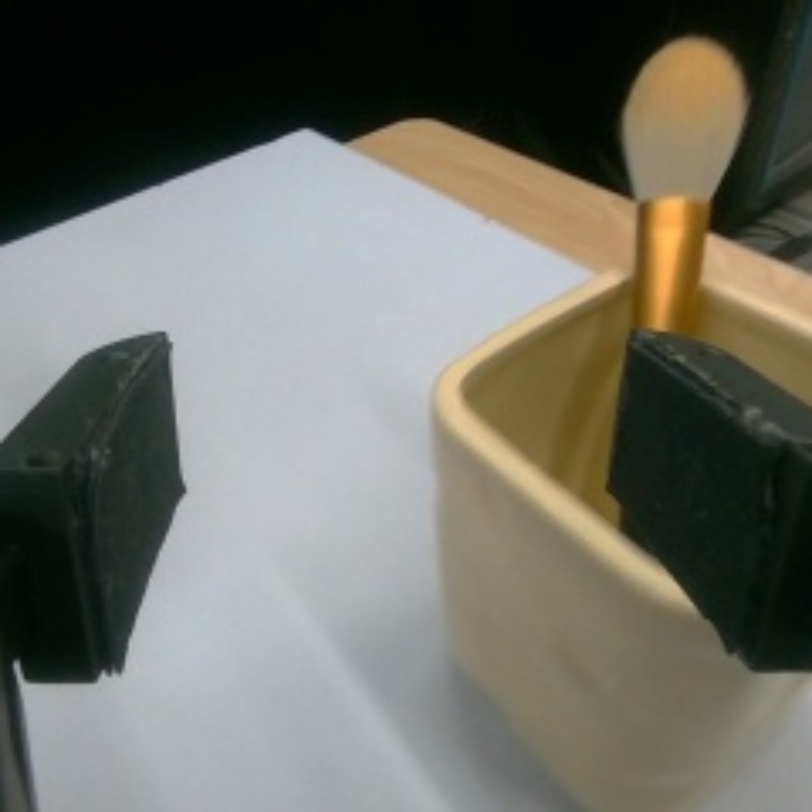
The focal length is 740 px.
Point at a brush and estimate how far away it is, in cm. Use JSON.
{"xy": [685, 106], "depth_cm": 16.7}
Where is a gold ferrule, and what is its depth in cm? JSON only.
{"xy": [671, 235], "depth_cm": 17.3}
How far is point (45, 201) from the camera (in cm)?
57.9
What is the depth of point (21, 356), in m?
0.384
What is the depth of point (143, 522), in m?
0.092
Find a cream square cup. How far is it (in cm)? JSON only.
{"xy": [641, 715], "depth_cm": 14.4}
